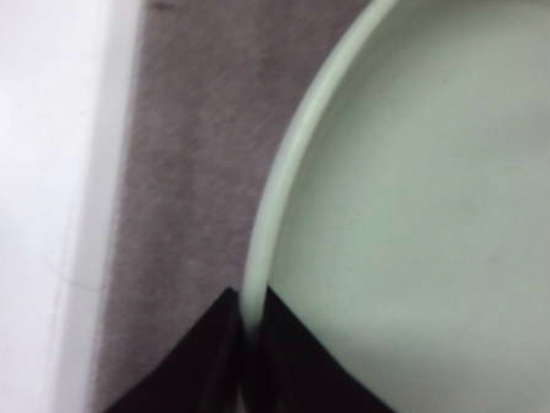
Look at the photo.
Question: am i right that the spot at pixel (x=336, y=98) is further from camera than the spot at pixel (x=152, y=154)
(Y/N)
Answer: N

Question: Depth reading at the spot at pixel (x=72, y=211)? Report lengths in centimeters. Use a full sentence.
Answer: Seen from the camera, the spot at pixel (x=72, y=211) lies at a depth of 22.6 cm.

Question: how far away is the spot at pixel (x=146, y=296) from the camera in this shot
Report lengths in centimeters. Use a full sentence.
Answer: The scene depth at the spot at pixel (x=146, y=296) is 23.2 cm.

Question: How far off is the spot at pixel (x=444, y=76) from the spot at pixel (x=197, y=11)? Report lengths in centimeters. Use a full sentence.
Answer: The Euclidean distance from the spot at pixel (x=197, y=11) to the spot at pixel (x=444, y=76) measures 14.0 cm.

